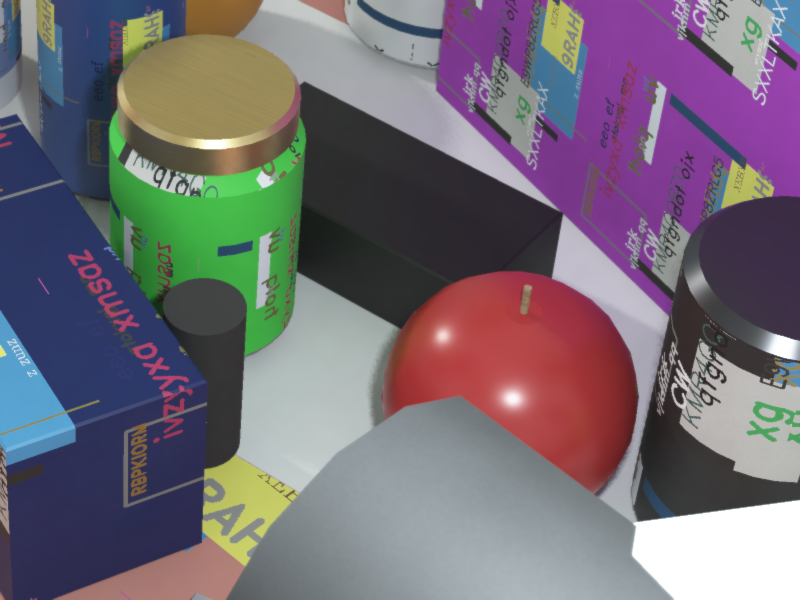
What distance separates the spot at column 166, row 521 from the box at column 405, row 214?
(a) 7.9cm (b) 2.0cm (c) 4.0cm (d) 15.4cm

d

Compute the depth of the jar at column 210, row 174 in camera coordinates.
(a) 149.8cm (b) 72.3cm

b

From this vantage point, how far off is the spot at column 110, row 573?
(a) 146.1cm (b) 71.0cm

b

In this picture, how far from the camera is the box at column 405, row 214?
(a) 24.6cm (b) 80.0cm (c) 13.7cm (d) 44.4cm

b

